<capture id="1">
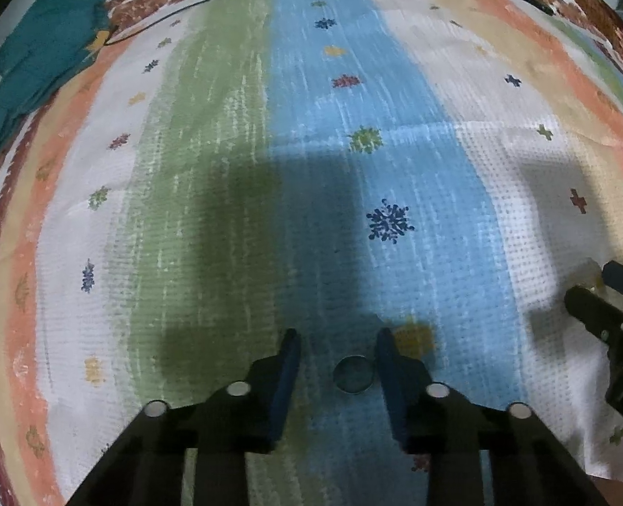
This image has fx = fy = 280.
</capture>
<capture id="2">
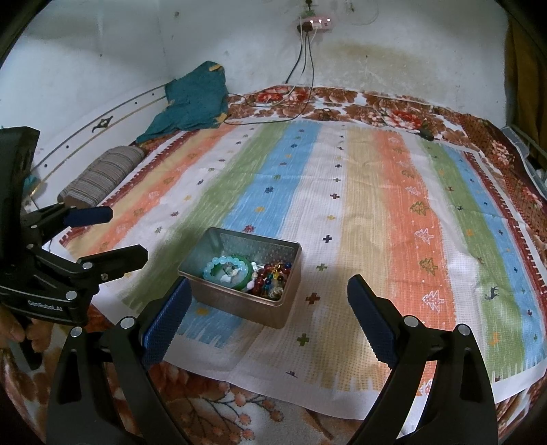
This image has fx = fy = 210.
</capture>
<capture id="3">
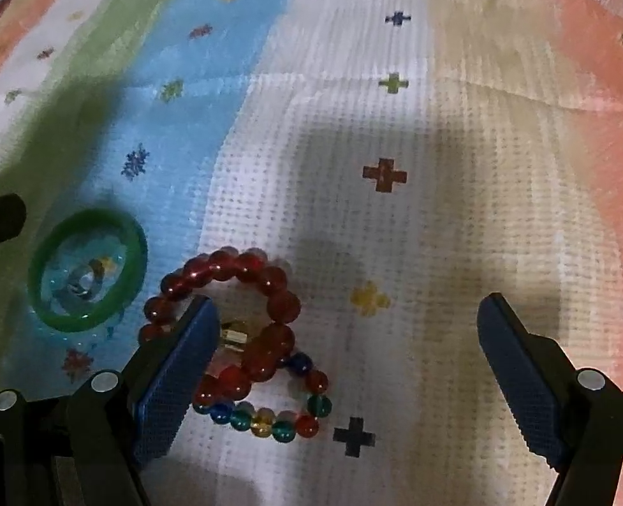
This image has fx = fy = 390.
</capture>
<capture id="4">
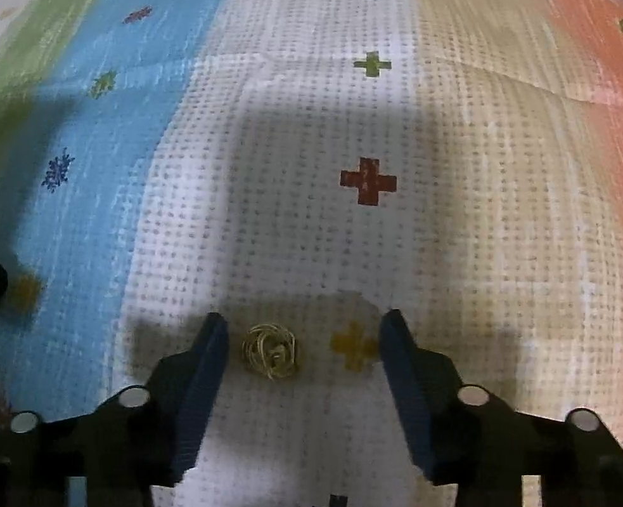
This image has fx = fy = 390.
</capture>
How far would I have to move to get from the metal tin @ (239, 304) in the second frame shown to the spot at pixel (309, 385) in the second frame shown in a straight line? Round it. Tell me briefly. Just about 0.12m.
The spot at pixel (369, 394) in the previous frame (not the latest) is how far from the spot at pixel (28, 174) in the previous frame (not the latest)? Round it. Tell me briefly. Somewhere around 0.26m.
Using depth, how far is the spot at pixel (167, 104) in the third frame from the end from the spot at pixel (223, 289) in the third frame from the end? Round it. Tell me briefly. Somewhere around 1.35m.
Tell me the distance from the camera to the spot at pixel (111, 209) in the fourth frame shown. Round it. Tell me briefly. The depth is 0.14m.
